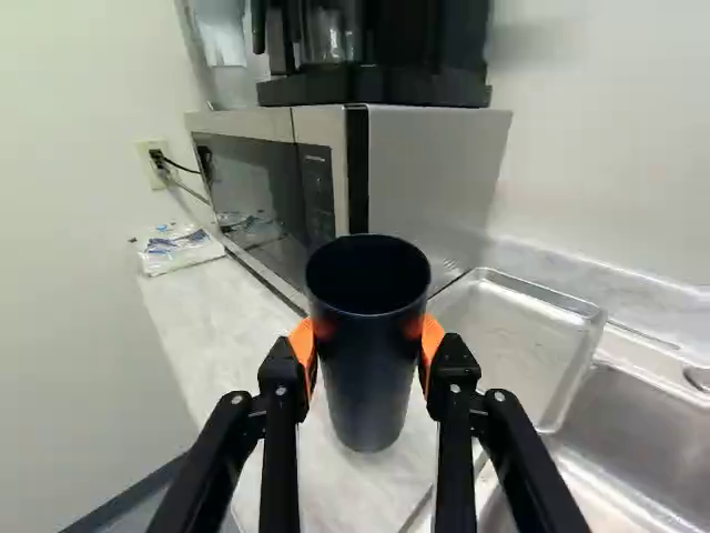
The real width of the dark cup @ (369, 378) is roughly 2.4 in.
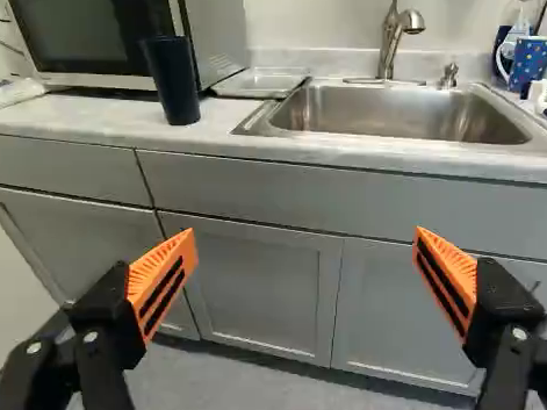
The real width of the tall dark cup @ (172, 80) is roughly 2.9 in.
